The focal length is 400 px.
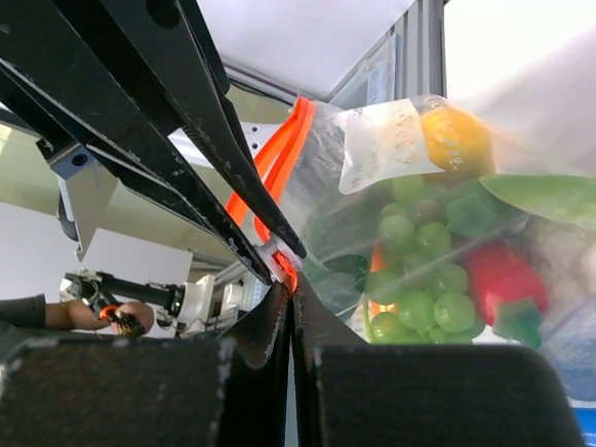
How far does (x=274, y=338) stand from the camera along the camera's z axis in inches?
3.21

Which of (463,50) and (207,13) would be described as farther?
(207,13)

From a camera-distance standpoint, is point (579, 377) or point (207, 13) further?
point (207, 13)

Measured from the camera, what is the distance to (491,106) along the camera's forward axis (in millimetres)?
393

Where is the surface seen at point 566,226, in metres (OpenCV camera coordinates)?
(0.138, 0.001, 0.205)

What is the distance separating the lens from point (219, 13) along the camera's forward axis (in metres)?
0.64

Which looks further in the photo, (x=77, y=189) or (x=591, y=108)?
(x=77, y=189)

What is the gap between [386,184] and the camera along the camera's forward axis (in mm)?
221

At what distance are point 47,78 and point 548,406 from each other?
11.5 centimetres

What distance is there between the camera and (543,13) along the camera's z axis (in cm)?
37.2

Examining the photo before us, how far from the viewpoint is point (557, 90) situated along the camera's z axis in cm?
33.2

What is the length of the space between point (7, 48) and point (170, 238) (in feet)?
7.48

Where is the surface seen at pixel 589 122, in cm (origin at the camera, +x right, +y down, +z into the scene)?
(21.7, -7.5, 29.9)

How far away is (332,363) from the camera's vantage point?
0.03 metres

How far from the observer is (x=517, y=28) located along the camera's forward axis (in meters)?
0.39

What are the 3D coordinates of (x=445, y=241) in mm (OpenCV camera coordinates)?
(78, 10, 211)

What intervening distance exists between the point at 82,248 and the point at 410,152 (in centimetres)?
57.0

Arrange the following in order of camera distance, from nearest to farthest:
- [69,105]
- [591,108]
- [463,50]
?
[69,105], [591,108], [463,50]

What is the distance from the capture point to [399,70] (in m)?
0.57

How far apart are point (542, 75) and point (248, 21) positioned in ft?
1.52

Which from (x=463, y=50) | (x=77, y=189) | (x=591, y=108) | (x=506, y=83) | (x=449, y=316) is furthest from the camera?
(x=77, y=189)

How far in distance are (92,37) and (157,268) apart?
6.977 ft

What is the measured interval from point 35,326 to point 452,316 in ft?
4.03
